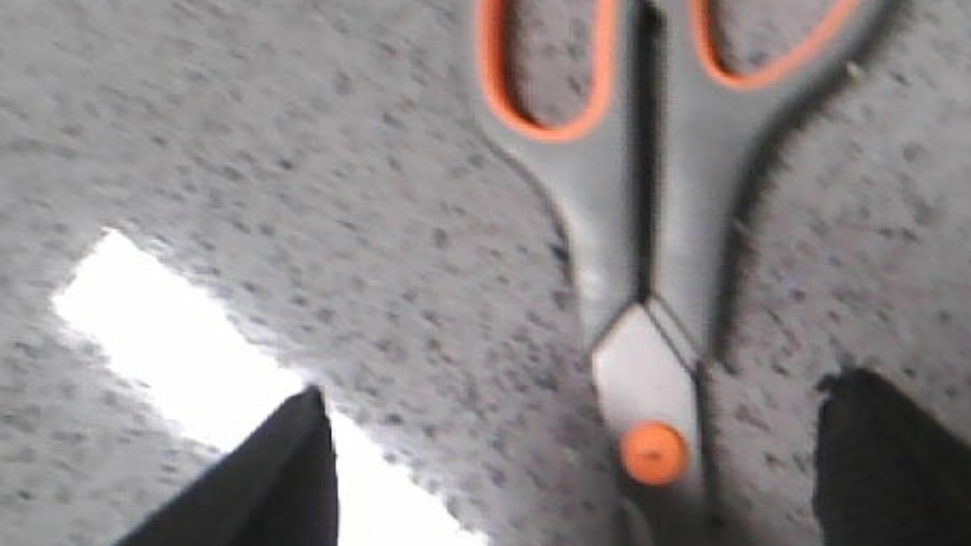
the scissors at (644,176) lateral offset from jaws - 0.011 m to the right
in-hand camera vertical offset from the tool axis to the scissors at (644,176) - 0.007 m up
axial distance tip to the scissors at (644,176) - 0.072 m
